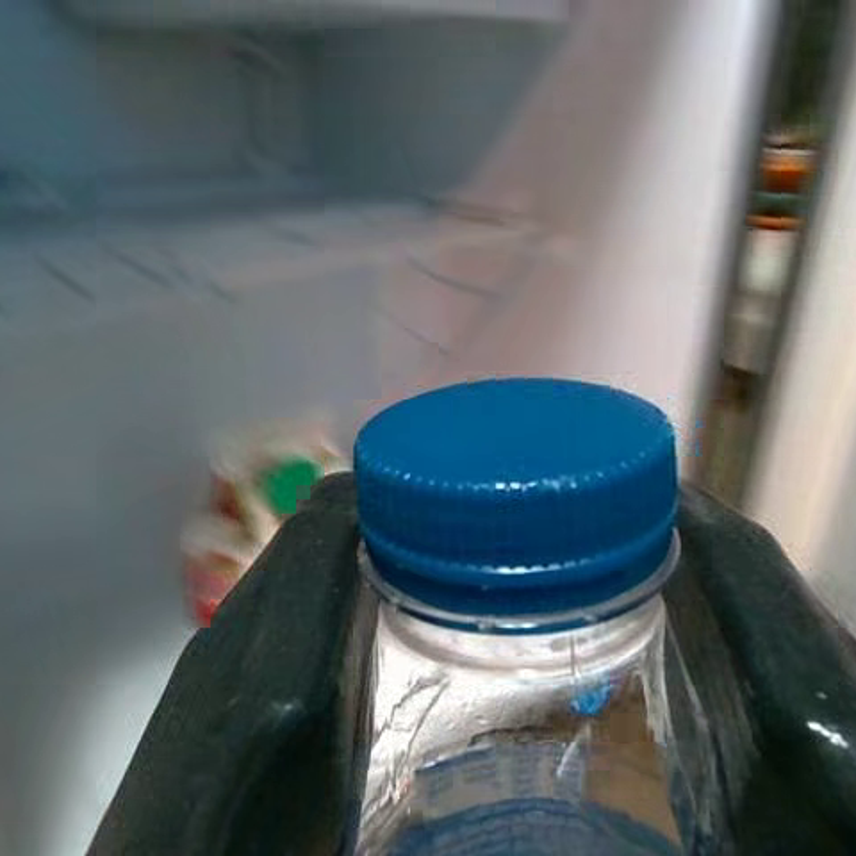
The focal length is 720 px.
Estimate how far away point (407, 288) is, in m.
0.461
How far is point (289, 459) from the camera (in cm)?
33.9
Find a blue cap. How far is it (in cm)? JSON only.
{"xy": [514, 475], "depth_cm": 6.1}
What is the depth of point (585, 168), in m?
0.366
